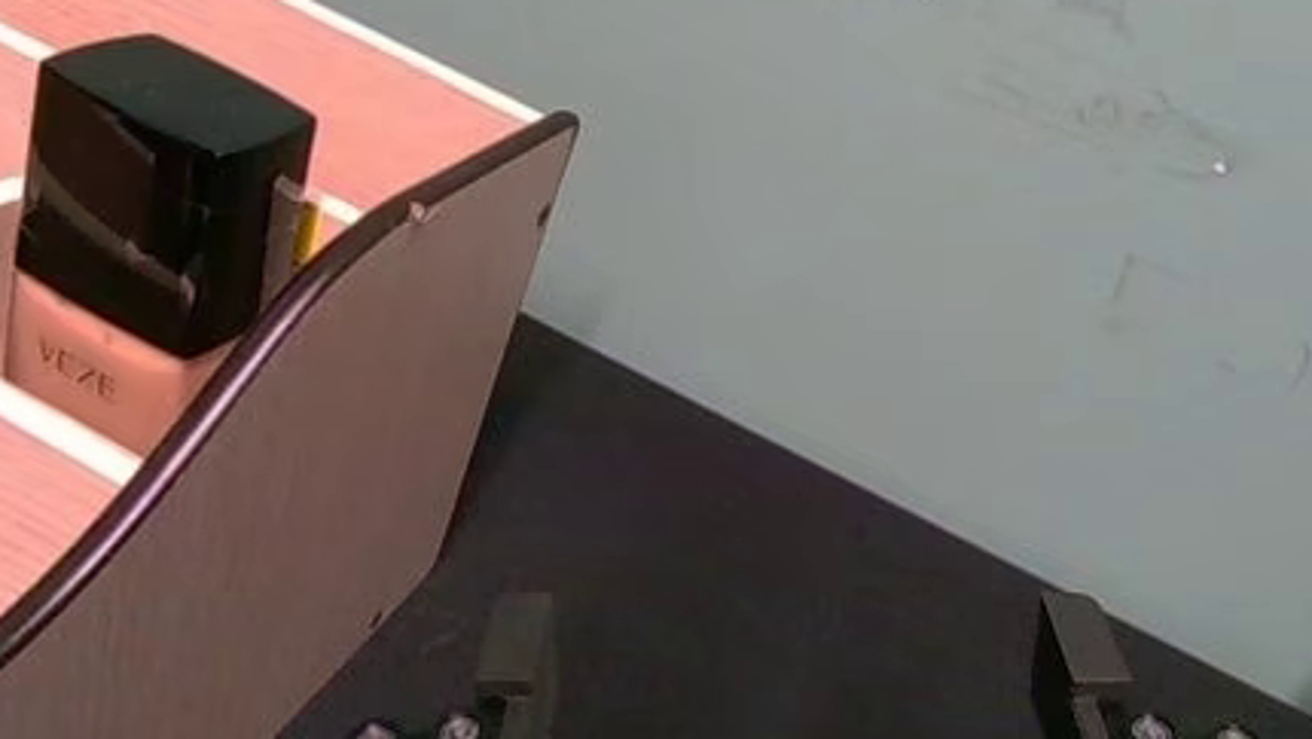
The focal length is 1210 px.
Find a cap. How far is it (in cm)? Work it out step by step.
Location: (169, 157)
Edges: (89, 309), (212, 63)
Size in the image = sqrt((212 - 89)**2 + (309 - 63)**2) = 275 px
True size ~ 4.6 cm
Depth = focal length * true size / size in the image = 1210 * 4.6 / 275 = 20.2 cm
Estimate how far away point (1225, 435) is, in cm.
39.8
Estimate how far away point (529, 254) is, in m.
0.28
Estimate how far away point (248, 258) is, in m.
0.20
